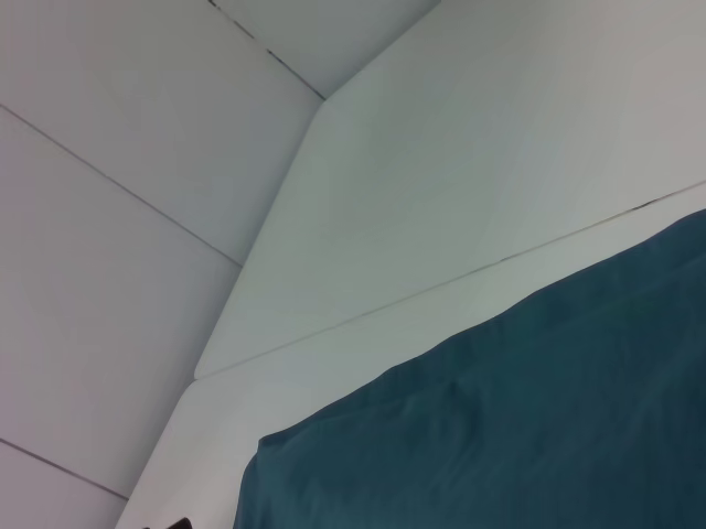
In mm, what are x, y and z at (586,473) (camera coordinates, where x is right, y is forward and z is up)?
(116, 344, -105)

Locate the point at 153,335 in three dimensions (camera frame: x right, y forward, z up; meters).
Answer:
(-0.292, 0.953, -0.097)

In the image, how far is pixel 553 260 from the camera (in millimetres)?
462

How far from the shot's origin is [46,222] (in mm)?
902

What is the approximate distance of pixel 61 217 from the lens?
91.4 cm

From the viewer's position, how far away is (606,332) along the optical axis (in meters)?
0.386

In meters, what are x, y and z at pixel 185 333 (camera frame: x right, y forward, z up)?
(-0.254, 0.982, -0.097)

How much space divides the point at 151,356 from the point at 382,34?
2.043ft

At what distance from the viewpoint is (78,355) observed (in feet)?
2.914

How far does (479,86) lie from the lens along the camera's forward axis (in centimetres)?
72.9

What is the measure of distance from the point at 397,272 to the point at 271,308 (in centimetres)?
26.4

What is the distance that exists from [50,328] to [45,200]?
0.176 metres

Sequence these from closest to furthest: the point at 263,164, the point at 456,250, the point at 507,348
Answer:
the point at 507,348
the point at 456,250
the point at 263,164

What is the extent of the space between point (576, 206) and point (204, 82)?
2.568ft

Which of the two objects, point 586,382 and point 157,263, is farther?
point 157,263

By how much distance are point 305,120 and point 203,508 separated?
739mm

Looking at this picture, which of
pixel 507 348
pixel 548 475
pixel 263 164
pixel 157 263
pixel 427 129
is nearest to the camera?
pixel 548 475

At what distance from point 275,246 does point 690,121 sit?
0.644m

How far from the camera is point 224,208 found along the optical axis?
1069 mm

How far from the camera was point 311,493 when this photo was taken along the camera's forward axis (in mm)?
523

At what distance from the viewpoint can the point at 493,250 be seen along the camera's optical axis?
0.526m

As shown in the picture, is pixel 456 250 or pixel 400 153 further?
pixel 400 153

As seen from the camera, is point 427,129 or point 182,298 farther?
point 182,298
